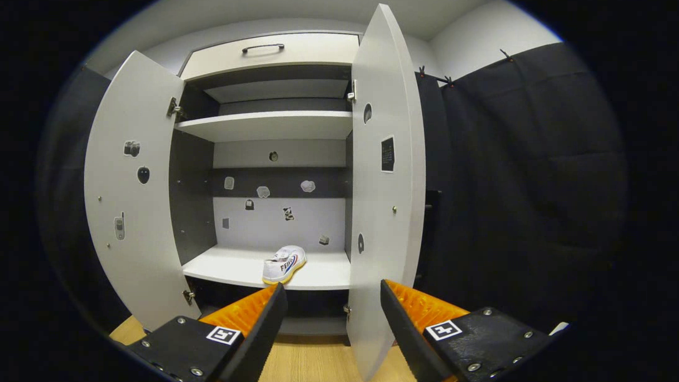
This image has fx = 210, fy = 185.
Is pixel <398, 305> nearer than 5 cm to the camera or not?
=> No
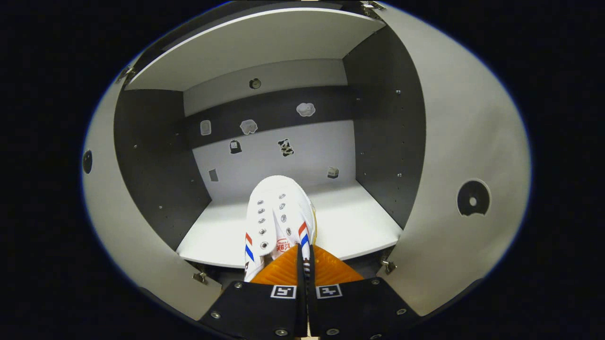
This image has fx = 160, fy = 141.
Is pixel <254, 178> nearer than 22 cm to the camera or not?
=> No
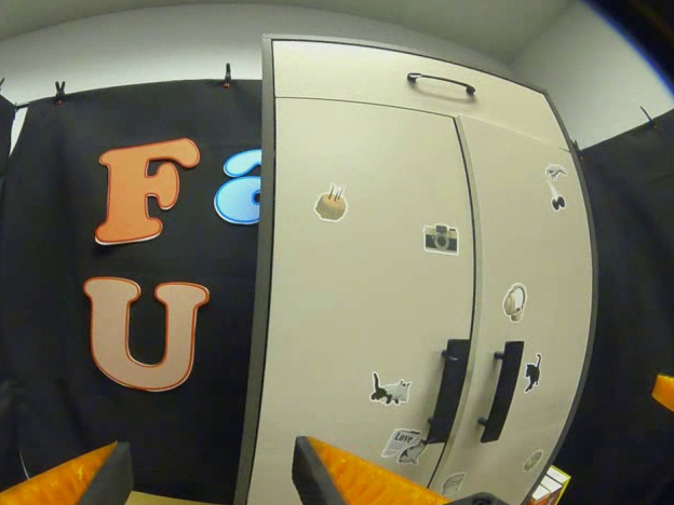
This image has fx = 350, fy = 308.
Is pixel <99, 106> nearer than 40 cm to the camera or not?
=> No
